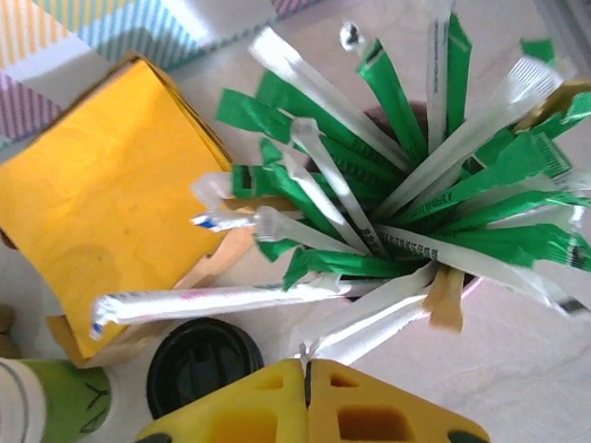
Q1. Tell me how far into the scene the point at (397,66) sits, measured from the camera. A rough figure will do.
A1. 39 cm

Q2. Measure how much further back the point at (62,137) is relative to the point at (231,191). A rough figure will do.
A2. 23 cm

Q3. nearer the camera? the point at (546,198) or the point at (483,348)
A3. The point at (546,198)

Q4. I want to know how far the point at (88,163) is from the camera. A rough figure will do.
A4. 42 cm

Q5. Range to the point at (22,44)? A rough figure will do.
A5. 41 cm

